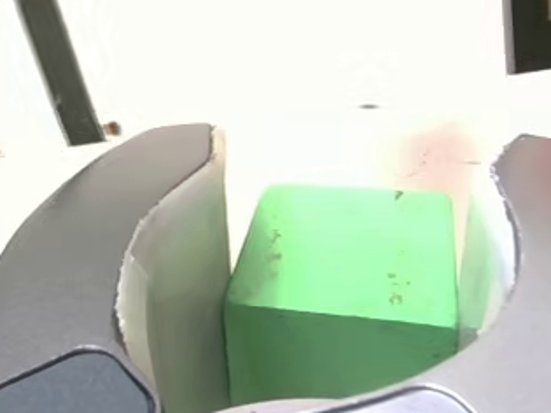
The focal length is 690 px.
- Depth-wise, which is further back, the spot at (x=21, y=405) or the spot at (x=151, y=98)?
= spot at (x=151, y=98)
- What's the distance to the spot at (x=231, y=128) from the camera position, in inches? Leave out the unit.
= 11.5
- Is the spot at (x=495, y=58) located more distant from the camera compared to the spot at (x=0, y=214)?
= no
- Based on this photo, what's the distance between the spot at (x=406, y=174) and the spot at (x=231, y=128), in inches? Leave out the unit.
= 3.0
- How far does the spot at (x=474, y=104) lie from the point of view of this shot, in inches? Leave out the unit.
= 10.7
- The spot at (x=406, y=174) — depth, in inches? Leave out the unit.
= 11.4
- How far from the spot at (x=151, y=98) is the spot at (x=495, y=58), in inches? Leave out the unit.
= 5.5
